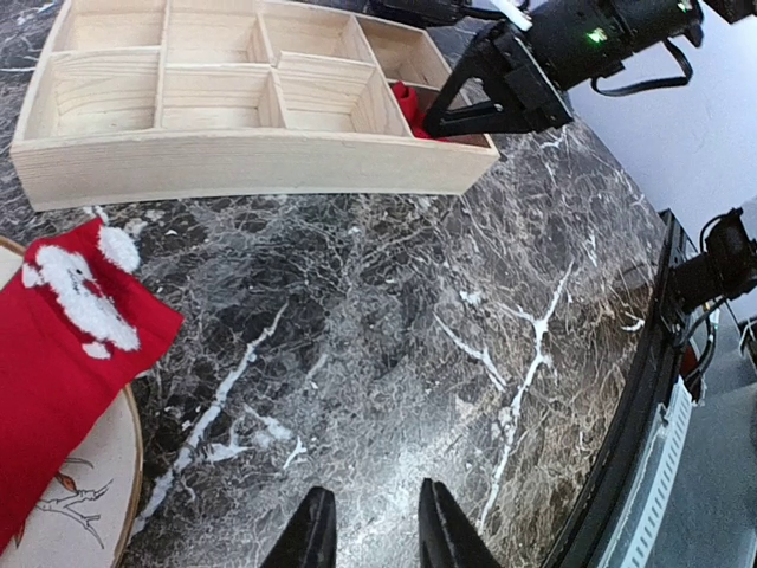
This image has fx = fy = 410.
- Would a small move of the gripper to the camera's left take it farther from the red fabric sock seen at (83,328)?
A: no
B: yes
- A
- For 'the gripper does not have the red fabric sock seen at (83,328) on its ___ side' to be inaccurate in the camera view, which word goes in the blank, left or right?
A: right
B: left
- B
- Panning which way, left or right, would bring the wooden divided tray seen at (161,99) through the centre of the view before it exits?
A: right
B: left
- B
